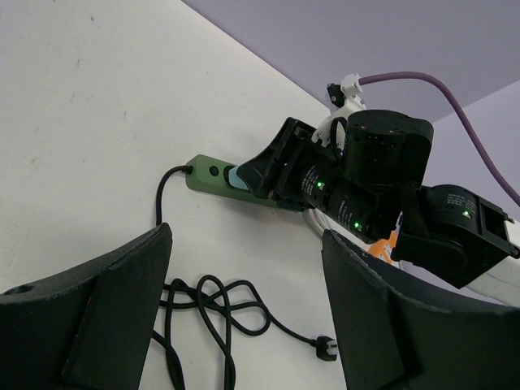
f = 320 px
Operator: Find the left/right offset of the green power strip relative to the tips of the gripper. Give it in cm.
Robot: left: 7.2 cm
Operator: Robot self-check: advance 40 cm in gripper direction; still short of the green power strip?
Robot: no
